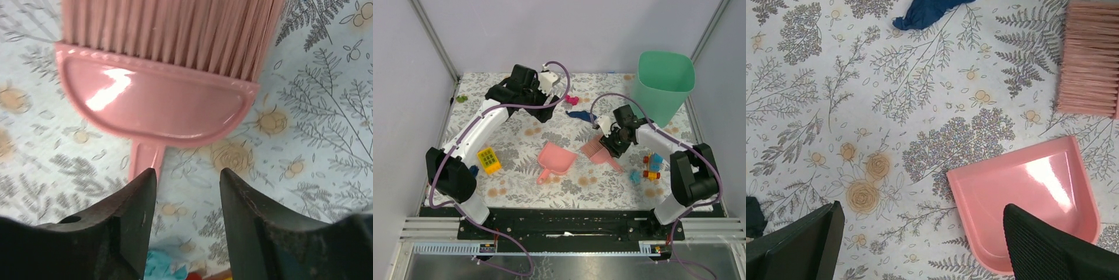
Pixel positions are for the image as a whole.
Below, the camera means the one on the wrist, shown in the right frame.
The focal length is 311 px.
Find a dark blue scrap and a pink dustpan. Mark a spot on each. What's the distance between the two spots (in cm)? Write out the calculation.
Dark blue scrap: at (928, 6), depth ≈ 33.4 cm
Pink dustpan: at (1030, 194), depth ≈ 35.2 cm
Gap in the image plane ≈ 23.5 cm
Depth gap = 35.2 - 33.4 = 1.8 cm
Distance = √(gap in the image plane² + depth gap²) = √(23.5² + 1.8²) = 23.6 cm
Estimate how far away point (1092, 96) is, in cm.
33.8
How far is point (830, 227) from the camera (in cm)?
12.9
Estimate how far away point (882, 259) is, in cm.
37.1
